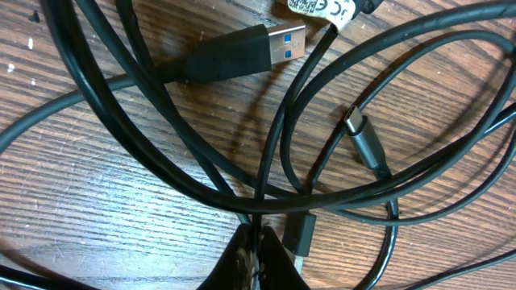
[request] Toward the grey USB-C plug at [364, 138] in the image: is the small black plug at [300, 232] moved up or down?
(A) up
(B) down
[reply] A
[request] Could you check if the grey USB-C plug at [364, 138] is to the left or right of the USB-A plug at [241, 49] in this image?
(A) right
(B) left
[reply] A
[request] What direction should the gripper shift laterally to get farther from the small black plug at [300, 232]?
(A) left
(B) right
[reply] A
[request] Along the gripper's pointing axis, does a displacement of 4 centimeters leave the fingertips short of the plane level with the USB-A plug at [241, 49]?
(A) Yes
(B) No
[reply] B
